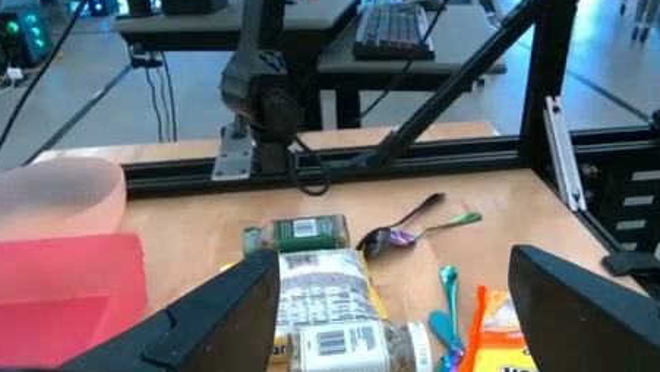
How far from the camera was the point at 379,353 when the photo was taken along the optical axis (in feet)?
1.138

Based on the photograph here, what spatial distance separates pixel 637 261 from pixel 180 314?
1.692 feet

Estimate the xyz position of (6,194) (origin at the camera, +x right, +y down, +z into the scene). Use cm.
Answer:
(-37.2, 0.9, 55.6)

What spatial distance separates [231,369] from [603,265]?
497 mm

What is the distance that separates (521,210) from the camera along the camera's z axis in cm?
56.9

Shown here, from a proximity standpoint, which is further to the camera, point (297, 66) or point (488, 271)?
point (297, 66)

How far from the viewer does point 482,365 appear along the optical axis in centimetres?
34.9

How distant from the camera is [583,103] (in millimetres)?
2897

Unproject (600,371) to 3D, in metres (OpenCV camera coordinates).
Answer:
(0.043, 0.029, 0.073)

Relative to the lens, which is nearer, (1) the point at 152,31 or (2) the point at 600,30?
(1) the point at 152,31

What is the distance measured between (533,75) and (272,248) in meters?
0.399

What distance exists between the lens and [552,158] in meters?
0.631

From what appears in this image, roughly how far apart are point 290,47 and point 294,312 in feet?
2.027

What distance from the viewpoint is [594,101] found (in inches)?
114.64

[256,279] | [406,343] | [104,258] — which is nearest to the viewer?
[256,279]

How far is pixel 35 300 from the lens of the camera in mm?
476

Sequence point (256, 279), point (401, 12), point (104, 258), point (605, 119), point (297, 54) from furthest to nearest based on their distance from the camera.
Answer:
point (605, 119), point (401, 12), point (297, 54), point (104, 258), point (256, 279)

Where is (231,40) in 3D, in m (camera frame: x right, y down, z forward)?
(-0.190, -0.284, 0.926)

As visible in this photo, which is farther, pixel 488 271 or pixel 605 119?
pixel 605 119

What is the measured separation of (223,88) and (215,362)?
0.570 metres

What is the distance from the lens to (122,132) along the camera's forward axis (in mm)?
2855

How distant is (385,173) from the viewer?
2.118 ft

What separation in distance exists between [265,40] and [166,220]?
0.252 meters
